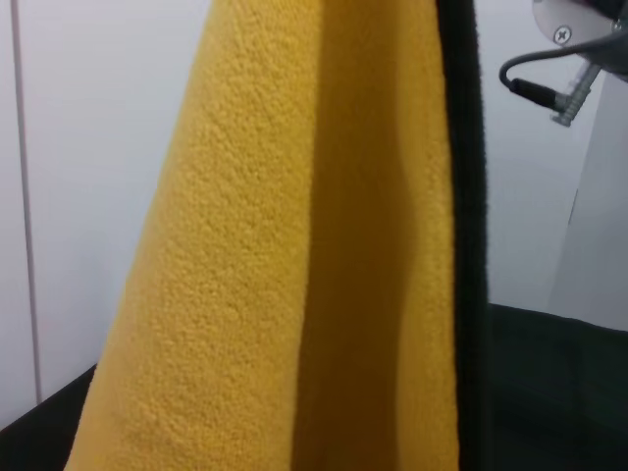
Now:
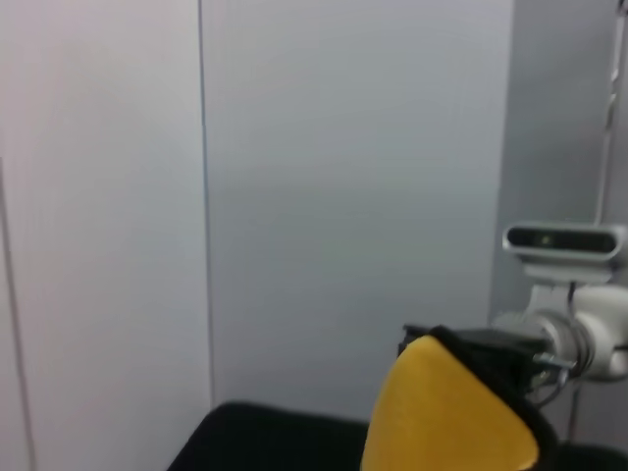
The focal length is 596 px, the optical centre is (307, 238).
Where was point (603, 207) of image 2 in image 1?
out of view
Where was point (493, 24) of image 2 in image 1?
out of view
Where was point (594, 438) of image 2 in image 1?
out of view
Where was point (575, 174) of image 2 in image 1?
out of view
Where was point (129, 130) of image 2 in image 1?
out of view
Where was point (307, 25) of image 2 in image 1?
out of view
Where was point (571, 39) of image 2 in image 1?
out of view
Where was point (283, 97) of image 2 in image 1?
out of view
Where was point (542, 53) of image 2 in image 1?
out of view
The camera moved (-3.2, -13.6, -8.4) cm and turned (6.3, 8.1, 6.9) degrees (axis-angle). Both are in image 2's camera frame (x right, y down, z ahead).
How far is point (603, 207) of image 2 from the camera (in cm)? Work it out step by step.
In image 1: out of view, so can't triangulate
Depth by eye: about 120.8 cm
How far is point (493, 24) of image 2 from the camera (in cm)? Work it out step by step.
In image 1: out of view, so can't triangulate
Depth by eye: about 71.2 cm
